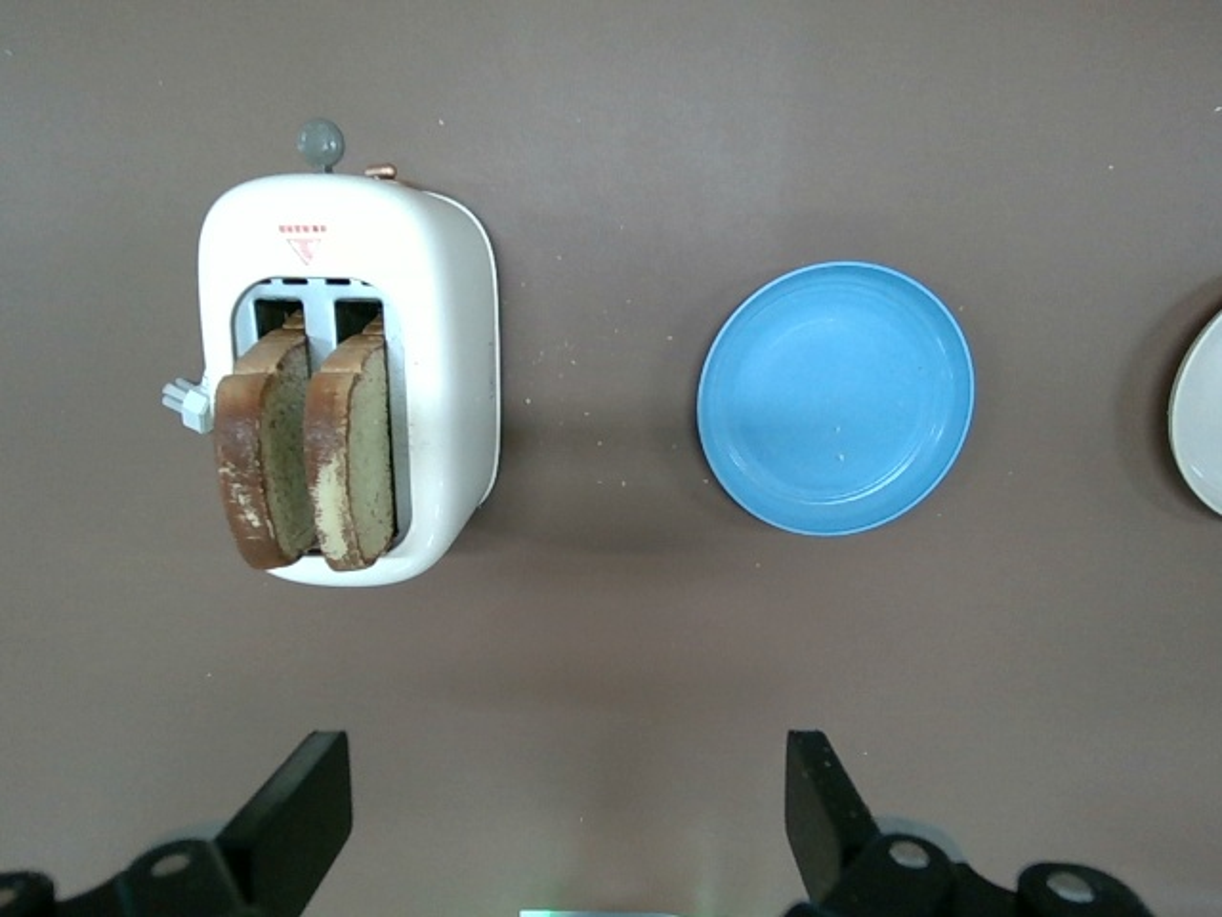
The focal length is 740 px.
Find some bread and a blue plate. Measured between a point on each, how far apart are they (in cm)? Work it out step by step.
Bread: pixel (260, 400), depth ≈ 33.0 cm
Blue plate: pixel (837, 386), depth ≈ 54.7 cm
Gap across the image ≈ 32.4 cm
Depth gap = 54.7 − 33.0 = 21.7 cm
Straight-line distance = √(gap across the image² + depth gap²) = √(32.4² + 21.7²) = 39.0 cm
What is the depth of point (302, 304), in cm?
39.4
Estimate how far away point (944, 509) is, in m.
0.58
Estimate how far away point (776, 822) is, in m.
0.65
